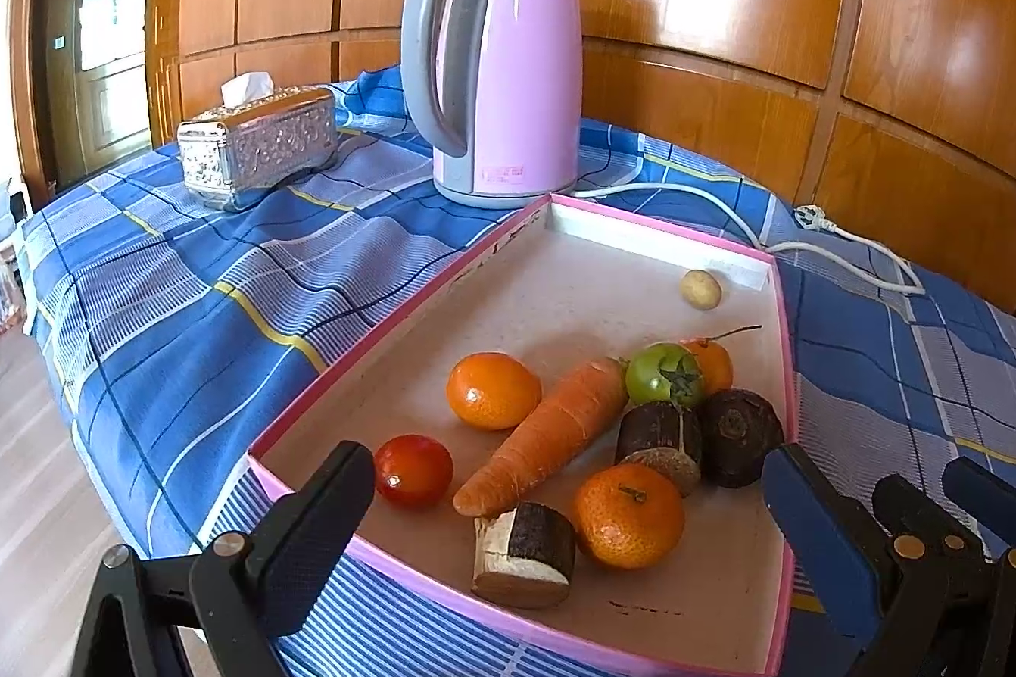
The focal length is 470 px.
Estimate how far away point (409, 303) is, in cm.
21.9
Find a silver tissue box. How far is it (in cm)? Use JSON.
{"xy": [257, 143], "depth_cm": 37.3}
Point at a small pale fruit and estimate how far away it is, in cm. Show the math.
Location: (700, 289)
Opposite edges: (684, 273), (717, 306)
Apparent span = √((717 - 684)² + (306 - 273)²) = 47 px
Real span ≈ 3.1 cm
Distance from the camera = focal length × real span / apparent span = 470 × 3.1 / 47 = 31.0 cm
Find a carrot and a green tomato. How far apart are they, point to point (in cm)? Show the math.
Carrot: at (553, 437), depth ≈ 17.0 cm
Green tomato: at (663, 375), depth ≈ 17.9 cm
Difference in the image plane ≈ 4.9 cm
Depth difference = 17.9 - 17.0 = 0.9 cm
Straight-line distance = √(difference in the image plane² + depth difference²) = √(4.9² + 0.9²) = 5.0 cm
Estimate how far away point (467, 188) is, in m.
0.396
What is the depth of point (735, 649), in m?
0.120
